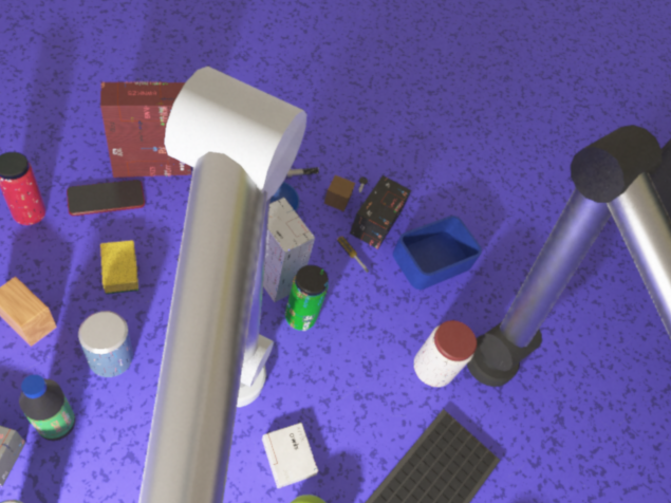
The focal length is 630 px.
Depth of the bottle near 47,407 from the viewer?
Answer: ~895mm.
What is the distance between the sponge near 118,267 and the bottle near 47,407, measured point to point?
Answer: ~314mm.
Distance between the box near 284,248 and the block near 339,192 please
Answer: ~300mm.
